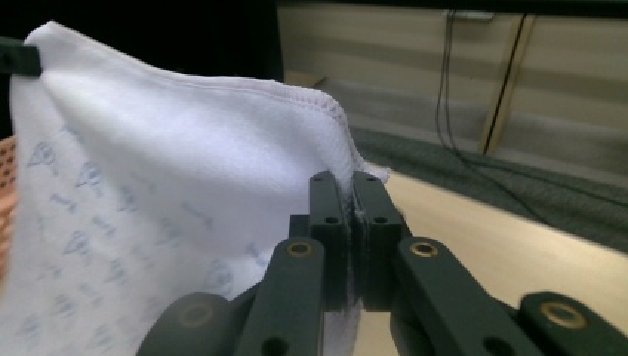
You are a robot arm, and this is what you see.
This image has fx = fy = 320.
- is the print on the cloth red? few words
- No, it's light blue.
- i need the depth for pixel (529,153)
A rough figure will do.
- 5 ft
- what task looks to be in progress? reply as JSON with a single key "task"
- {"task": "holding up and handling a cloth, possibly to spread or fold it"}
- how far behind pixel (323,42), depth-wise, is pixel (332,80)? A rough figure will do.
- 2 ft
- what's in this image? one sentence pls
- A dark robot gripper pinches the edge of a white cloth with a faint blue print, above a light wood-look tabletop, with cables and pale panels in the background.
